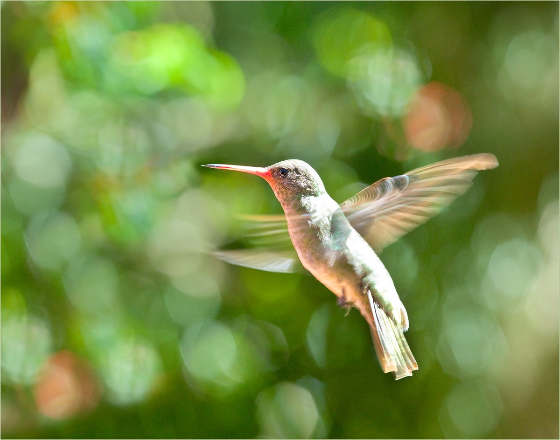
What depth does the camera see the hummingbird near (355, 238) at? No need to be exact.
24cm
